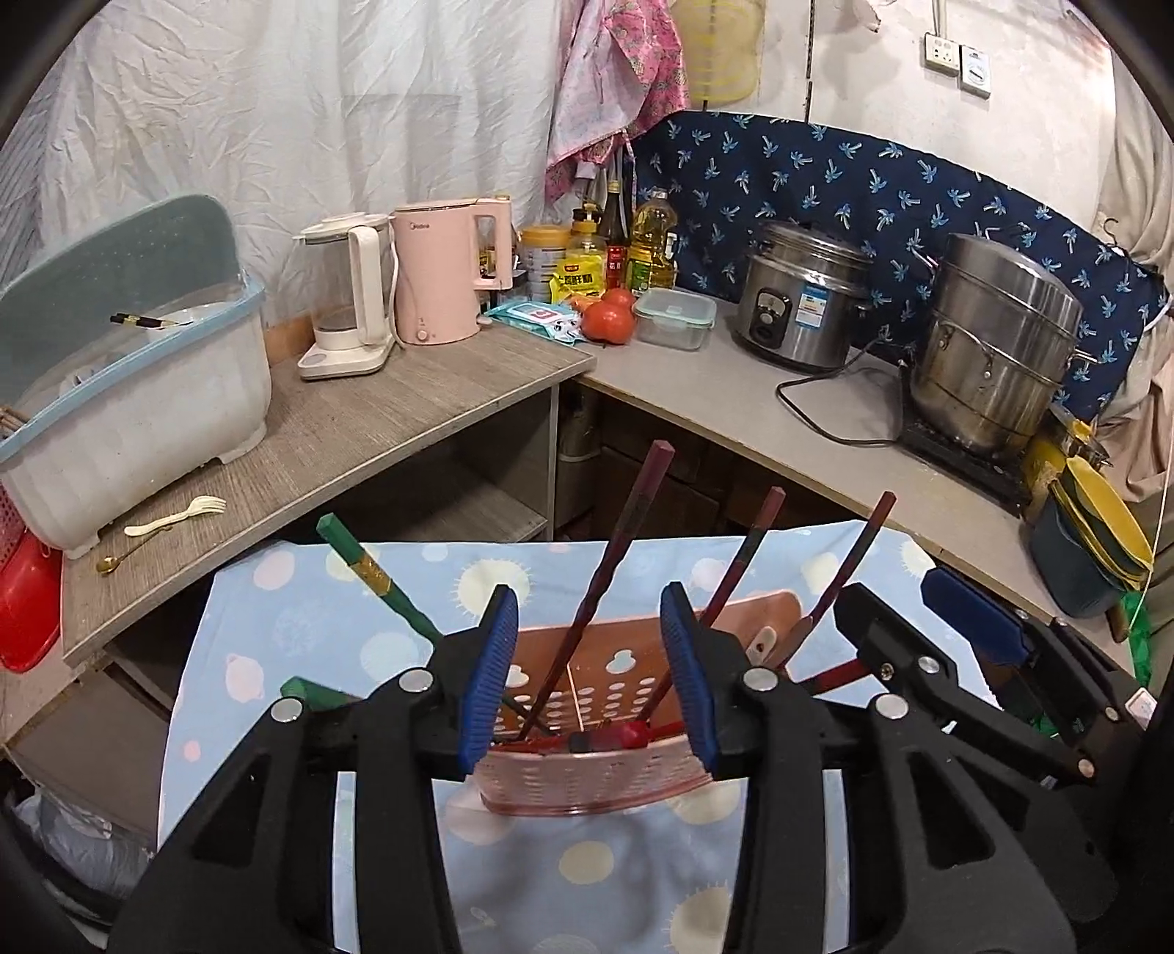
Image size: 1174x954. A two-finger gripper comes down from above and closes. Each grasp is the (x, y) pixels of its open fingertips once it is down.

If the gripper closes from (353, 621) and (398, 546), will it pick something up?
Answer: Yes

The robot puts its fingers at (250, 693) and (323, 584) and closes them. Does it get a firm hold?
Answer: No

